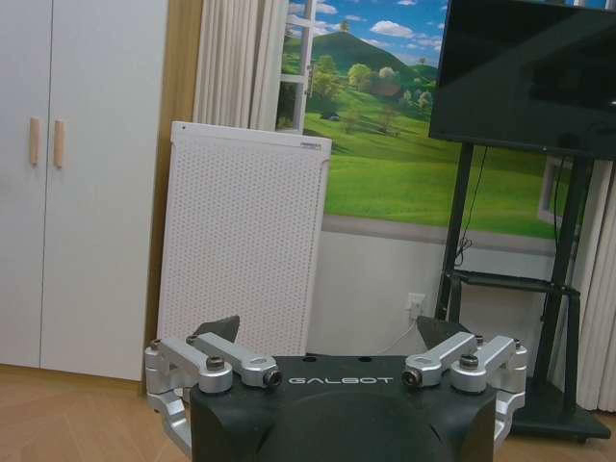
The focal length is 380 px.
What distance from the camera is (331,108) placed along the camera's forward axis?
180.2 cm

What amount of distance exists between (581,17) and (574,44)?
0.10 meters

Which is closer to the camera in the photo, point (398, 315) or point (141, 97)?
point (141, 97)

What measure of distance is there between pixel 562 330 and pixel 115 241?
2.02m

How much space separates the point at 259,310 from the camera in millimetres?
1383

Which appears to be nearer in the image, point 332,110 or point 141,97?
point 141,97

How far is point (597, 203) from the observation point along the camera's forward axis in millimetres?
1682

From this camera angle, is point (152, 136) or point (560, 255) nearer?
point (152, 136)

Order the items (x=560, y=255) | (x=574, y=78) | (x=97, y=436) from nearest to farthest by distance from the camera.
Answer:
(x=97, y=436), (x=574, y=78), (x=560, y=255)

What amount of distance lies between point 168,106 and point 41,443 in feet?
3.96

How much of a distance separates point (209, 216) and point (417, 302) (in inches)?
43.59

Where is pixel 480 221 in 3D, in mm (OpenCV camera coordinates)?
(836, -73, 1834)

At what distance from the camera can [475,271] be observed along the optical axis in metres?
1.83

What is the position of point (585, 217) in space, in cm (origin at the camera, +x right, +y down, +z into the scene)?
(129.0, -9.2, 174.9)

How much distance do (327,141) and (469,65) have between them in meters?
0.71

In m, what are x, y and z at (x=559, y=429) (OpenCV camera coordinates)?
(0.979, 0.753, 1.466)

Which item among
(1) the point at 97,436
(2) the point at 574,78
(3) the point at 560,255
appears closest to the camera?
(1) the point at 97,436

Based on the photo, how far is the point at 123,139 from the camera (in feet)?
4.45

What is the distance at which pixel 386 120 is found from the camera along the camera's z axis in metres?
1.80

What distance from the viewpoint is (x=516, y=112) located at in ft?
5.01

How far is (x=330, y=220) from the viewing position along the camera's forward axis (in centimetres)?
185.0

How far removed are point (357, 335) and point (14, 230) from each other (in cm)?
153.7

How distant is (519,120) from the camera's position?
1.53 m
